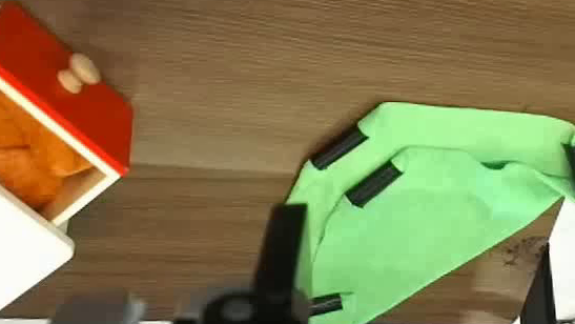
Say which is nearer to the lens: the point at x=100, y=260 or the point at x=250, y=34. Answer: Of the point at x=100, y=260 and the point at x=250, y=34, the camera is closer to the point at x=250, y=34.
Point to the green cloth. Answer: x=445, y=208
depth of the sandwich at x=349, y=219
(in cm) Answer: I can't find the sandwich in this picture.
